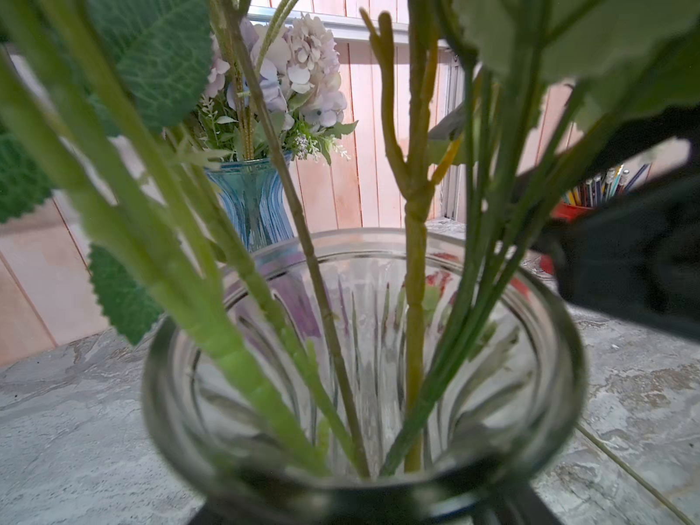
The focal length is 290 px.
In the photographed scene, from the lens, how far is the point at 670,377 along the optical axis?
286 mm

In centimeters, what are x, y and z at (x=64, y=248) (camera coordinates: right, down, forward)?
(-39.1, -1.8, 43.6)

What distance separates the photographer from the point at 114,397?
1.120 feet

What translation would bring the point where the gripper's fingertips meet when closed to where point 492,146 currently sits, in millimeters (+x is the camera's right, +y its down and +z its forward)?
(18, -71, -44)

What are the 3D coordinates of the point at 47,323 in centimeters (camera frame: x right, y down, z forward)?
(-42.5, 8.2, 44.6)

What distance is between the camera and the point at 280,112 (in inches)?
10.05

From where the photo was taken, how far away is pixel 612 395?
0.275 metres

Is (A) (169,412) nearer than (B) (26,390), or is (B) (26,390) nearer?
(A) (169,412)

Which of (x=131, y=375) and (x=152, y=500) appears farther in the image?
(x=131, y=375)

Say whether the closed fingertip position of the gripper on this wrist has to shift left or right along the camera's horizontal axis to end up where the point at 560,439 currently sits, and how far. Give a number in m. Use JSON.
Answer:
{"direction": "right", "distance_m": 0.037}

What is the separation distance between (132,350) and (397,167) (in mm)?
465

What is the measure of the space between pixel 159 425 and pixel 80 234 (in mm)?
508

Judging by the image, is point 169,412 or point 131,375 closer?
point 169,412

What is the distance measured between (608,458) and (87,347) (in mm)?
607

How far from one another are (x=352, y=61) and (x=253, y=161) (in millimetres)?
399

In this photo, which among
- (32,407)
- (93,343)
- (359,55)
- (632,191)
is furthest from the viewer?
(359,55)

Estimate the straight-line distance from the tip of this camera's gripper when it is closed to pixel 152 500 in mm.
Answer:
256

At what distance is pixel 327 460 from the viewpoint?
0.247ft

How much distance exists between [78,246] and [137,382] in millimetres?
219

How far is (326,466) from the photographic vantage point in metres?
0.071

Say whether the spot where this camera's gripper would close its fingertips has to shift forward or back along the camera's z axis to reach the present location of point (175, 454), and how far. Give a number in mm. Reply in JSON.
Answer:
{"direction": "back", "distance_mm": 36}

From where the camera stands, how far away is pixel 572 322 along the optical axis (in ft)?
0.270

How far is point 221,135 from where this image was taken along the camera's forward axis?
0.269 metres

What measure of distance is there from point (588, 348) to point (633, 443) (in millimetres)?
113

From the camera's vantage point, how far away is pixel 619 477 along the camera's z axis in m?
0.214

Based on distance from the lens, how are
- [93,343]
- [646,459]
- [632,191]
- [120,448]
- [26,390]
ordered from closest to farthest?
[632,191] < [646,459] < [120,448] < [26,390] < [93,343]

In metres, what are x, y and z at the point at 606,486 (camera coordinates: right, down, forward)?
(0.200, 0.163, 0.211)
